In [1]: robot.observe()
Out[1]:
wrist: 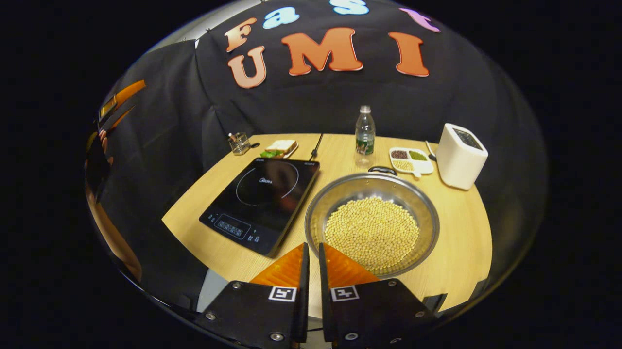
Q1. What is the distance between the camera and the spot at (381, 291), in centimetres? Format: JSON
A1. {"result_cm": 5.9}

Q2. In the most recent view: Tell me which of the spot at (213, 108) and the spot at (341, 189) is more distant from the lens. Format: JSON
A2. {"result": "spot at (213, 108)"}

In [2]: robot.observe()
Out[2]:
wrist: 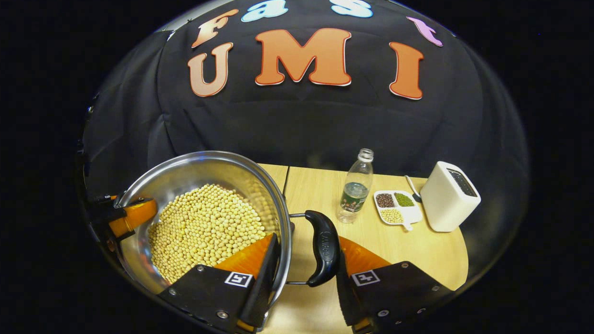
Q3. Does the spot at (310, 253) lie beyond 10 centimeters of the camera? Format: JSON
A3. {"result": true}

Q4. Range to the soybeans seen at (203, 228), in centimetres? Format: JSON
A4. {"result_cm": 16.6}

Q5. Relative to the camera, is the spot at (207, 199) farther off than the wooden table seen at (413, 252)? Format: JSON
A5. {"result": false}

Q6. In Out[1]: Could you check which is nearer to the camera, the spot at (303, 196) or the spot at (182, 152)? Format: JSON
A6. {"result": "spot at (303, 196)"}

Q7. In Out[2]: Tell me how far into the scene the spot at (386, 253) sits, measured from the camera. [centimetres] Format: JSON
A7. {"result_cm": 27.8}

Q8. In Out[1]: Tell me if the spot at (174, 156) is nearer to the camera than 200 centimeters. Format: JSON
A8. {"result": true}

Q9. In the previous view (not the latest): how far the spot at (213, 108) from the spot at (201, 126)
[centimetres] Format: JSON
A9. {"result_cm": 14.2}

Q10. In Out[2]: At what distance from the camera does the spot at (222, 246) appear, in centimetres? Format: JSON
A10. {"result_cm": 14.8}

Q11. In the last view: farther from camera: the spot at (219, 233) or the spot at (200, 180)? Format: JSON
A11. {"result": "spot at (200, 180)"}

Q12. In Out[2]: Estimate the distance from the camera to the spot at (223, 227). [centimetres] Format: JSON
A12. {"result_cm": 17.1}

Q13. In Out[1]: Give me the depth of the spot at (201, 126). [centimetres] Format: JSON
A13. {"result_cm": 74.8}

